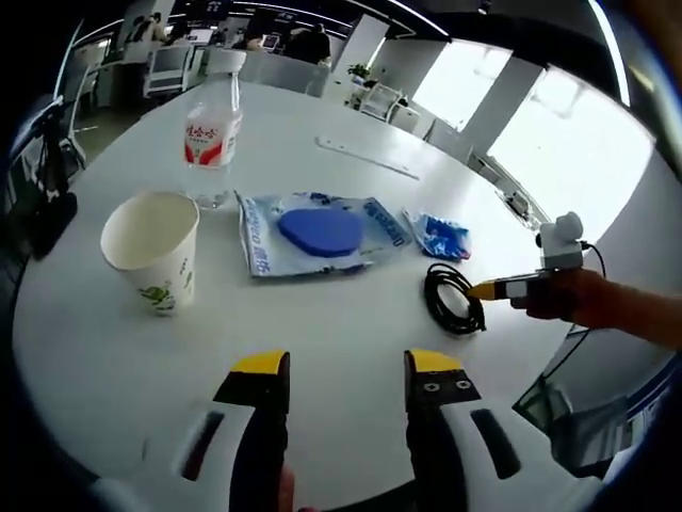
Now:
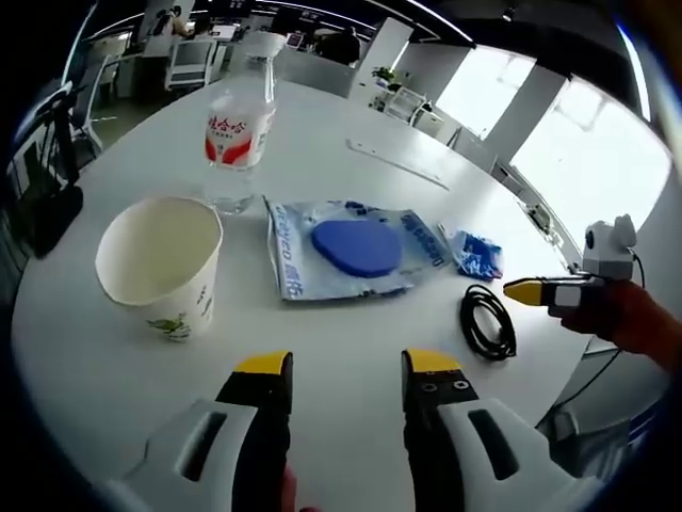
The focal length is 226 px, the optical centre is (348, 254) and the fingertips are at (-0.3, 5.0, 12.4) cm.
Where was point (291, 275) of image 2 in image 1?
[259, 255]
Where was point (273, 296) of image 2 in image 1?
[244, 273]
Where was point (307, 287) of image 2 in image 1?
[273, 265]
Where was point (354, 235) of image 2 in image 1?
[318, 221]
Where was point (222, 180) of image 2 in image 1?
[199, 179]
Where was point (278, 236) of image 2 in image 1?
[248, 224]
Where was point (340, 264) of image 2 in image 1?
[304, 246]
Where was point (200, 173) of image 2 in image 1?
[181, 173]
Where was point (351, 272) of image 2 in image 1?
[314, 253]
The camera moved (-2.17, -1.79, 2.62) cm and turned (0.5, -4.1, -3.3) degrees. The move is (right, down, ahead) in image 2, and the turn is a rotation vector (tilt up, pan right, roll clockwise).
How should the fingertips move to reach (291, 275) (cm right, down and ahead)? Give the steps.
Same point in image 1: (259, 255)
Lens distortion: small
Corrected for the turn = (259, 255) rotated by (-0.5, 4.1, 3.3) degrees = (277, 252)
Parallax in y = 252 - 275 = -23 px
Pixels from centre = 252 - 254 = -2 px
Depth = (focal length * move down - pixels from centre * move ahead) / parallax = (226 * (-1.79) - (-2) * 2.62) / (-23) = (-404.54 - (-5.24)) / (-23) = -399.3 / (-23) = 17.4 cm
Right of the camera = (x - centre x) * depth / focal length = (291 - 348) * 17.4 / 226 = -4.4 cm
Down from the camera = (y - centre y) * depth / focal length = (275 - 254) * 17.4 / 226 = 1.6 cm
From the fingertips = (right, down, depth) - fingertips = (-4.4, 1.6, 17.4) - (-0.3, 5.0, 12.4) = (-4.1, -3.4, 5.0) cm
Between the fingers? no
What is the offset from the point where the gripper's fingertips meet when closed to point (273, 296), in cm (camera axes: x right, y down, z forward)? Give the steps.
Same point in image 1: (244, 273)
Lens distortion: small
Corrected for the turn = (244, 273) rotated by (-0.5, 4.1, 3.3) degrees = (262, 269)
Parallax in y = 269 - 296 = -27 px
Pixels from centre = 269 - 254 = 15 px
Depth = (focal length * move down - pixels from centre * move ahead) / parallax = (226 * (-1.79) - 15 * 2.62) / (-27) = (-404.54 - 39.3) / (-27) = -443.84 / (-27) = 16.4 cm
Right of the camera: about -5.7 cm
Down from the camera: about 3.2 cm
From the fingertips = (right, down, depth) - fingertips = (-5.7, 3.2, 16.4) - (-0.3, 5.0, 12.4) = (-5.4, -1.8, 4.0) cm
Between the fingers? no
